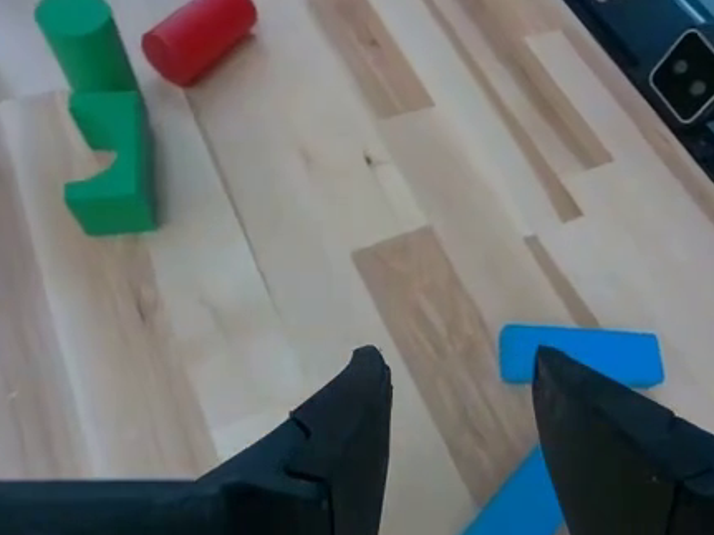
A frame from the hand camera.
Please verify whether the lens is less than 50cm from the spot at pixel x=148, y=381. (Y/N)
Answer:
Y
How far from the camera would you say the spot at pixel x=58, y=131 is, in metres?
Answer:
0.287
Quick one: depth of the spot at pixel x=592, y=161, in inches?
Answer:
12.2
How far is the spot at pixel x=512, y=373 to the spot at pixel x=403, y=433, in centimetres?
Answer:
5.5
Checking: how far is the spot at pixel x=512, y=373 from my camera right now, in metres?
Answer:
0.234
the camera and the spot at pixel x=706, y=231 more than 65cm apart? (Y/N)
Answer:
N
